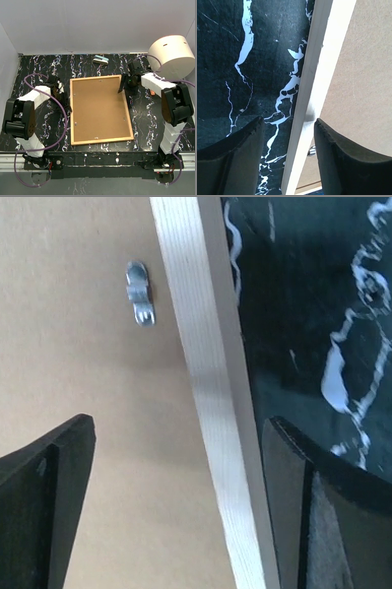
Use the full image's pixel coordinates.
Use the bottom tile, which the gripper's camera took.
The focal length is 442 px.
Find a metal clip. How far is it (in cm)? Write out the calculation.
Position in the image: (139, 293)
Endpoints: (134, 261), (145, 326)
Apparent size = sqrt((145 - 134)^2 + (326 - 261)^2) = 66 px
True size: about 2.5 cm
Depth = focal length * true size / apparent size = 442 * 2.5 / 66 = 16.7 cm
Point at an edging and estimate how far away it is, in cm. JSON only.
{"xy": [199, 327], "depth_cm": 14.9}
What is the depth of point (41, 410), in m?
0.22
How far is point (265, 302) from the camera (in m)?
0.15
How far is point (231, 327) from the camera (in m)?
0.15
